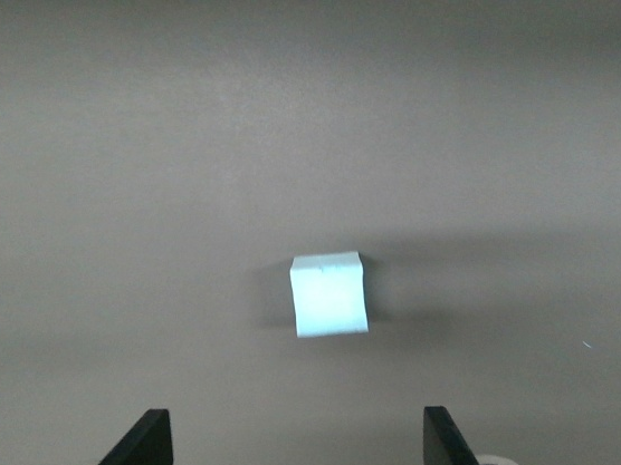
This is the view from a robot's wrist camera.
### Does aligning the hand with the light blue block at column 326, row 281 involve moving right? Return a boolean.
true

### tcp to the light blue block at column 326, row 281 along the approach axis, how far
7.8 inches

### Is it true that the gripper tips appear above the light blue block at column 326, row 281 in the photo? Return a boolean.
false

